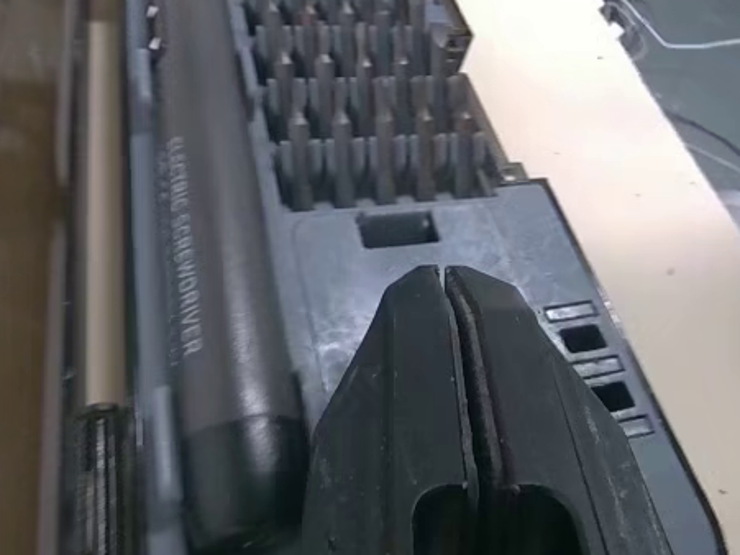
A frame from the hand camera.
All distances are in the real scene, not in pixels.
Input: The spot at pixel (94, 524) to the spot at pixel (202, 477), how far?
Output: 1.8 centimetres or so.
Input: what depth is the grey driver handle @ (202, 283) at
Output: The depth is 9.8 centimetres.
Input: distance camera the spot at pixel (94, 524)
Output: It's about 8.8 centimetres away.
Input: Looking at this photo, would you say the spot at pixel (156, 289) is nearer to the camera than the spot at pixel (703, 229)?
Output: Yes
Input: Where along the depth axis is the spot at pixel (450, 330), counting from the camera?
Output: 7.7 centimetres.
